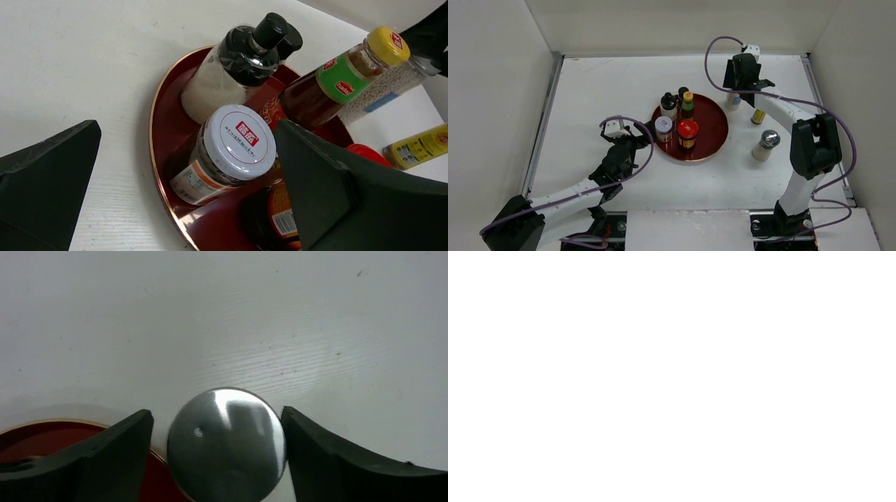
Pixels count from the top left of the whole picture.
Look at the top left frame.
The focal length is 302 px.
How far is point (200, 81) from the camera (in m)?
0.31
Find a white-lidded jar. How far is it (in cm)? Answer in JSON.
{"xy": [235, 139], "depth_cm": 23.0}
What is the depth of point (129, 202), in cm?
26.7
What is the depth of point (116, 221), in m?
0.25
